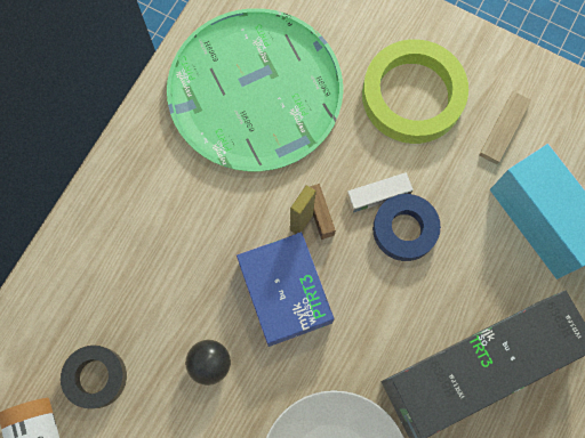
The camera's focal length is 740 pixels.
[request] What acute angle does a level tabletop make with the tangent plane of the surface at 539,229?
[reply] 90 degrees
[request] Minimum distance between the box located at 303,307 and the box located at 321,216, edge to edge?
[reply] 2 cm
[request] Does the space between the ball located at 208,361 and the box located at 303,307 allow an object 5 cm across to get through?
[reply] nope
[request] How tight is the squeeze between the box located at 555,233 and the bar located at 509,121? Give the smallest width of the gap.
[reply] 2 cm
